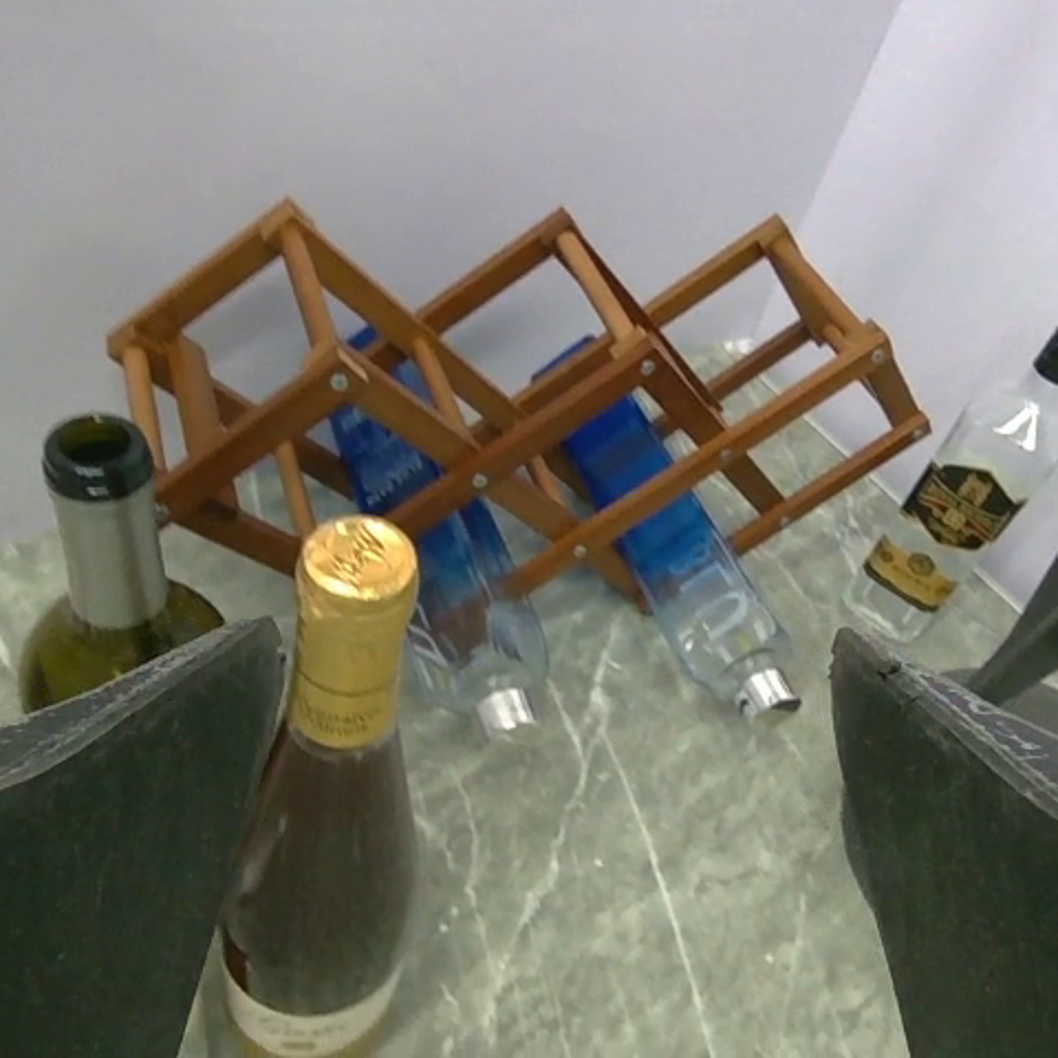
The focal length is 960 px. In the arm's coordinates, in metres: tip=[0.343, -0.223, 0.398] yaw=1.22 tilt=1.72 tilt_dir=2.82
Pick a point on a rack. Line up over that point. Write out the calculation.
Rack: pixel (494, 452)
Spot straight below the gripper: below the image
Offset right in the image ≈ 0.001 m
Offset up in the image ≈ 0.290 m
Image right, in the arm's axes = (cos(yaw), sin(yaw)) = (cos(1.22), sin(1.22)) = (0.344, 0.939)
Image up, in the arm's axes = (-sin(yaw), cos(yaw)) = (-0.939, 0.344)
Move = offset right × image right + offset up × image up = 0.001 × (0.344, 0.939) + 0.290 × (-0.939, 0.344) = (-0.272, 0.101) m
Goal = tip + move = (0.343, -0.223) + (-0.272, 0.101) = (0.071, -0.122) m
Distance to move = √((-0.272)² + 0.101²) = 0.290 m
Already lined up (within 0.02 m)? 0.290 ≥ 0.02, so no
